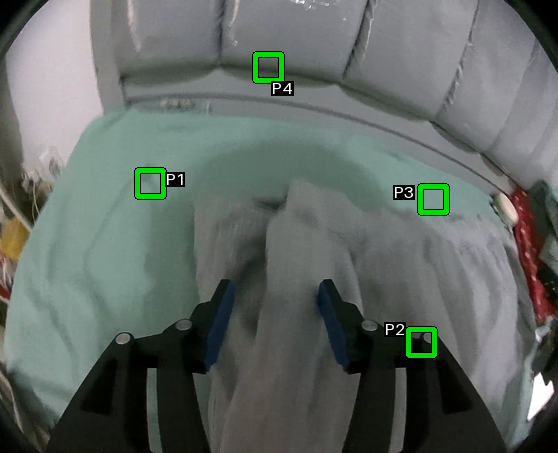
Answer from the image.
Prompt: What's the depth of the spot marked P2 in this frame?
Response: 2.5 inches

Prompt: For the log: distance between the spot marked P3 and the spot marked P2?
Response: 12.5 inches

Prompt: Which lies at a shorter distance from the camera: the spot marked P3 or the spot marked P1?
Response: the spot marked P1

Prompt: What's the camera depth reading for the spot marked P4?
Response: 8.9 inches

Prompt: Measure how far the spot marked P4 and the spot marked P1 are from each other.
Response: 8.2 inches

